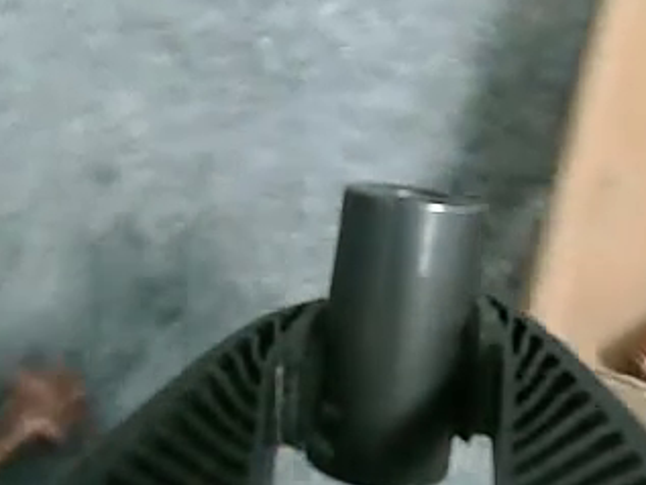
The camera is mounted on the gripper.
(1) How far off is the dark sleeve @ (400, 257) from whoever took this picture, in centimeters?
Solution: about 10.4 centimeters
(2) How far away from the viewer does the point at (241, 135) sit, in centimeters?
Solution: about 21.8 centimeters
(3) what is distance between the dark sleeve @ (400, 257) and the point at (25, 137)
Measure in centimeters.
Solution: about 13.7 centimeters
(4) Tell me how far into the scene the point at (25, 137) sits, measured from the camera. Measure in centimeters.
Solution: about 21.6 centimeters
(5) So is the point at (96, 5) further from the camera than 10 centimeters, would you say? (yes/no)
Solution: yes
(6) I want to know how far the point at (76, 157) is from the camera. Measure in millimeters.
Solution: about 213 millimeters
